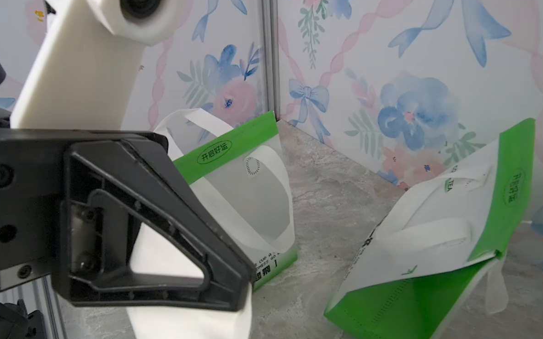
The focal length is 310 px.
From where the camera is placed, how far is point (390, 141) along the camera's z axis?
0.707 m

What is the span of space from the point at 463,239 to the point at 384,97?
0.406 meters

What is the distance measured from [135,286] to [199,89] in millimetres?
719

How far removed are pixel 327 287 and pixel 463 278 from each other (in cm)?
26.3

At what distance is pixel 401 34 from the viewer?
608 mm

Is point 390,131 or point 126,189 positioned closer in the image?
point 126,189

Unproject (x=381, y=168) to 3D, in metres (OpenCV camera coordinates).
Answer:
(0.242, 0.004, 0.753)

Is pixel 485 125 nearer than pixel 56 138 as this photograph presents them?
No

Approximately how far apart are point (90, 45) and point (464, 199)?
15.33 inches

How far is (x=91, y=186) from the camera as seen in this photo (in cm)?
11.0

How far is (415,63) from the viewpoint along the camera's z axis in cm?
60.9

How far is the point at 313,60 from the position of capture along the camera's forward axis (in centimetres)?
78.5

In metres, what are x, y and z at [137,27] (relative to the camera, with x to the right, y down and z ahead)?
(-0.050, -0.049, 0.115)

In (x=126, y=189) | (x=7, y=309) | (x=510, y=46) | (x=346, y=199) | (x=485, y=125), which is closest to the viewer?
(x=126, y=189)

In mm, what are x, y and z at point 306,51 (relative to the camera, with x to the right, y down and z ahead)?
(74, -256, 789)

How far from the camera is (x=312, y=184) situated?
0.733 meters

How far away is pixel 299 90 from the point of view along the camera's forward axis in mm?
862

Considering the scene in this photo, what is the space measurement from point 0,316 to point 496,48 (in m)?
0.792

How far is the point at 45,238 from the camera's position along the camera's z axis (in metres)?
0.113

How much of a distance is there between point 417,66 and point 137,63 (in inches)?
22.62

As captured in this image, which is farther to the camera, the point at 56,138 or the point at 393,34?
the point at 393,34

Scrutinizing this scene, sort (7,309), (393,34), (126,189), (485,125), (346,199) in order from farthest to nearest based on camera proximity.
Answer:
(346,199) > (393,34) > (485,125) > (7,309) > (126,189)

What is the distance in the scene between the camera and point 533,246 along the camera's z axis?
57.0cm
